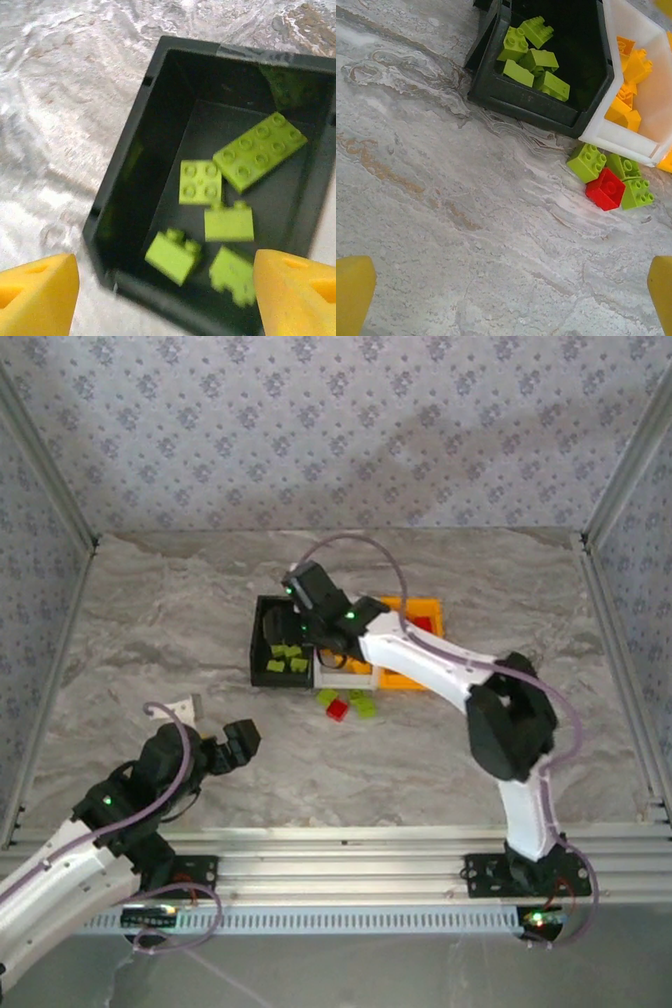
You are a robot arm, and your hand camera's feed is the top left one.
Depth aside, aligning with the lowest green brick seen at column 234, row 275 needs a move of 45mm right and 78mm down.
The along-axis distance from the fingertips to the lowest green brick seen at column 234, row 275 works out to 68mm.
